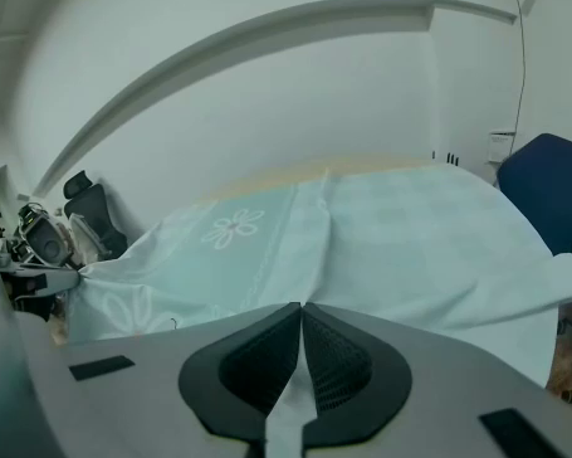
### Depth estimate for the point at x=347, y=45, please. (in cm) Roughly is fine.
70

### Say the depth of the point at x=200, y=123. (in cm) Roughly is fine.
106

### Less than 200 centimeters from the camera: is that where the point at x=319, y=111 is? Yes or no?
yes

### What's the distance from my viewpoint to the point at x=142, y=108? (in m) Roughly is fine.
1.02

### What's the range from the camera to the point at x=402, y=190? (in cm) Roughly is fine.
36

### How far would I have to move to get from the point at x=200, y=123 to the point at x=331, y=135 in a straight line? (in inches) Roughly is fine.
32

